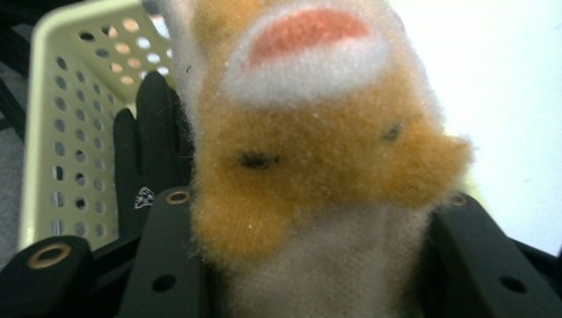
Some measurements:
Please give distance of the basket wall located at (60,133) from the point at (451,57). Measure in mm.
291
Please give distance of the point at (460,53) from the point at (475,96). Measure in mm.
41
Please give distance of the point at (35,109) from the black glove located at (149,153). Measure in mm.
63
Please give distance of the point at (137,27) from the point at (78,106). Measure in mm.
65
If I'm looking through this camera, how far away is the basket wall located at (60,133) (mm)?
167
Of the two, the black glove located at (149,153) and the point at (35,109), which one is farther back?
black glove located at (149,153)
